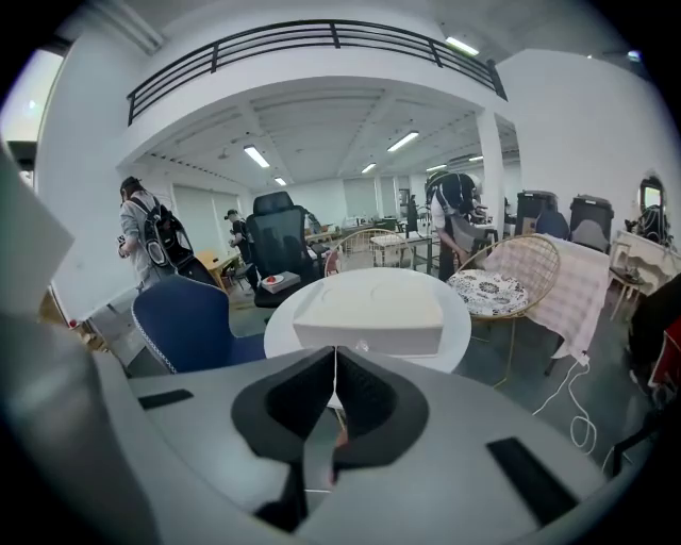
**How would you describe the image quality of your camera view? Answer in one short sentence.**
The view is strongly curved by a wide fisheye lens, with dark corners and slightly soft detail.

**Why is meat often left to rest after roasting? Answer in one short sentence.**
Resting helps the meat hold on to its juices when it is cut.

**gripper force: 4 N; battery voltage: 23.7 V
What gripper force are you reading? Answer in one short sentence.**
My gripper force reads 4 N.

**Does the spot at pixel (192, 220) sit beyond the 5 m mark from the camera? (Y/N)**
N

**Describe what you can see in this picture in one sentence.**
A gripper's dark-tipped jaws point toward a round white table with a pale box on it, in a bright white-walled room with assorted chairs, a few people wearing backpacks and a railed balcony above.

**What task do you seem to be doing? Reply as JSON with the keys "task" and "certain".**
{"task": "possibly approaching the pale box on the round table", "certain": false}

